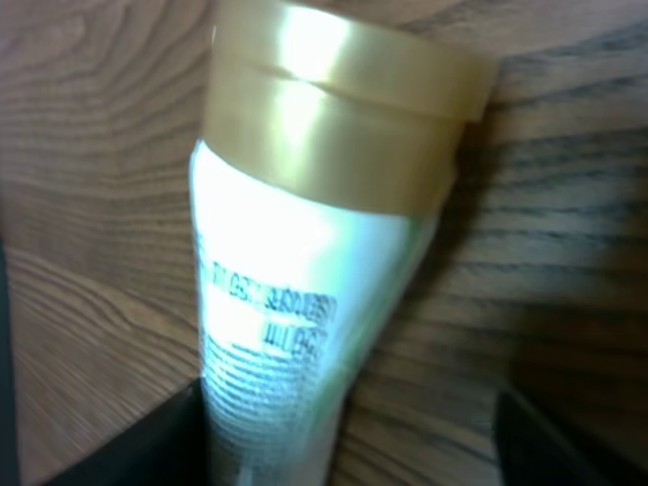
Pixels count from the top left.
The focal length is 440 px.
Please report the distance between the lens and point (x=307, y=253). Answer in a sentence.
Point (x=307, y=253) sits about 0.070 meters away.

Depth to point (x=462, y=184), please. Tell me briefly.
Maybe 0.101 meters.

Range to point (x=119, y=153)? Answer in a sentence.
I'd estimate 0.196 meters.

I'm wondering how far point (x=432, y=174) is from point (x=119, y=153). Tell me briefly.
0.162 meters or so.

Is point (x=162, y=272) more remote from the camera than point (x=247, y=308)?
Yes

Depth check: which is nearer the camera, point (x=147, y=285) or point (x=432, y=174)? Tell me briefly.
Point (x=432, y=174).

